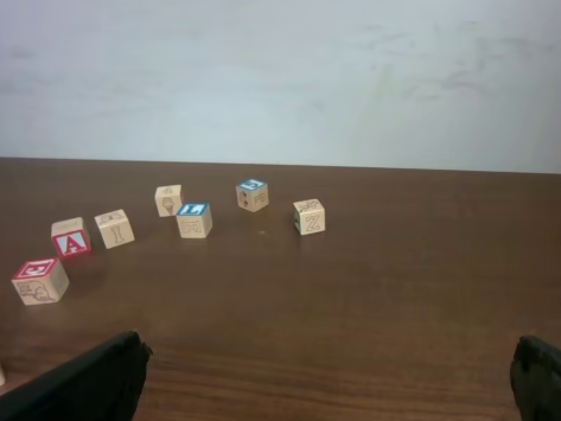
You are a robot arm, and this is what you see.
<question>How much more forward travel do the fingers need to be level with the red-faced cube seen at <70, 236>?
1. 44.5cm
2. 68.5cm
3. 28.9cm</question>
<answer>3.</answer>
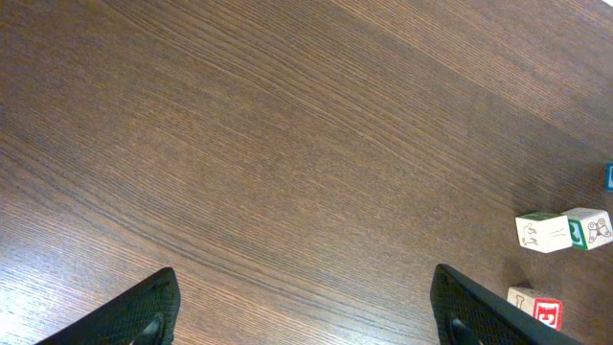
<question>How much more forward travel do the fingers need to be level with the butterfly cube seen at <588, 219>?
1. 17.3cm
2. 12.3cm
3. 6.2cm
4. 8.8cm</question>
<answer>1.</answer>
